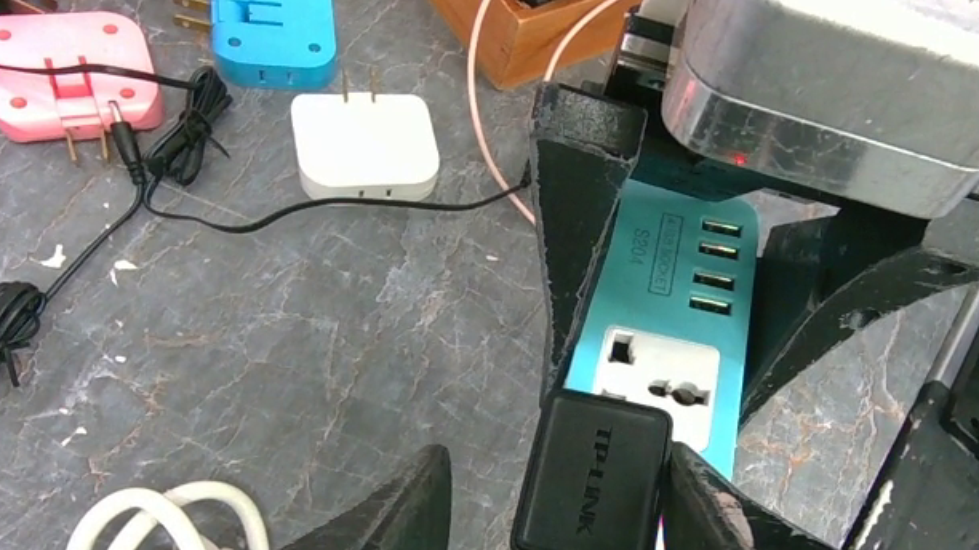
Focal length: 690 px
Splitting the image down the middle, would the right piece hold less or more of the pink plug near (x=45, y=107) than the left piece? Less
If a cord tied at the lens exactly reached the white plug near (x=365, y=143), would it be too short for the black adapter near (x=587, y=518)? No
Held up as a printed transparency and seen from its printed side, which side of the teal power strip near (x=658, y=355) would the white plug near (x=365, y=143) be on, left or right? Left
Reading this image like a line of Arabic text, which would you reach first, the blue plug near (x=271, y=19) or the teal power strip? The teal power strip
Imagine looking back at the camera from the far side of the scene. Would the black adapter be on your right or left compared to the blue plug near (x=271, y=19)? Left
